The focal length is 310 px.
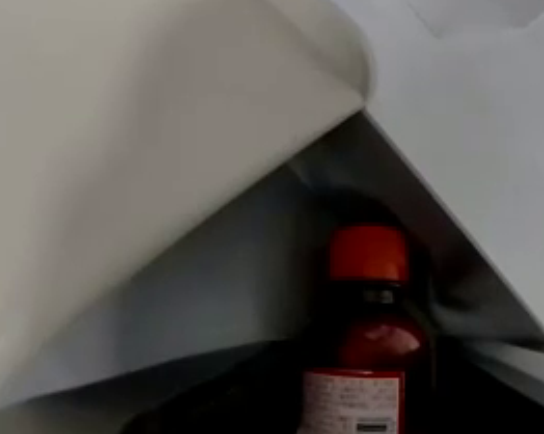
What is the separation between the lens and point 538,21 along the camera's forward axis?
323 millimetres

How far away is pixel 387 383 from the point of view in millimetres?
79

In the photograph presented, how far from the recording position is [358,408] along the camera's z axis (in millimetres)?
80

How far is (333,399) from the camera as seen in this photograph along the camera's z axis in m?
0.084

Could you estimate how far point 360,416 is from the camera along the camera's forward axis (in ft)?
0.261

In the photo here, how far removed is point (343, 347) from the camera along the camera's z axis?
0.283 ft

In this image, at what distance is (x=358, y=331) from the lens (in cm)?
8.5

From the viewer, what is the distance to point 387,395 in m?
0.078

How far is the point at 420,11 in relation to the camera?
242mm
